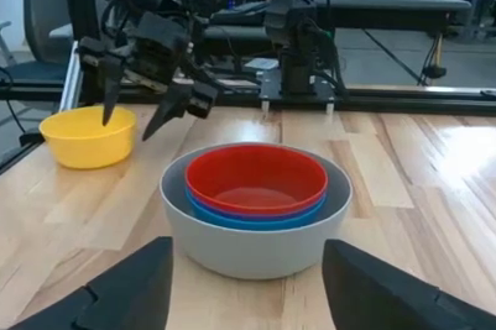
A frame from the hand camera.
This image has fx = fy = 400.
Q1. To slide the yellow bowl seen at 90,145 toward the centre of the photo, which side of it should you push on, right or left?
A1. left

Q2. To grab the yellow bowl seen at 90,145, should the gripper move toward the right or left side of the image?
A2. left

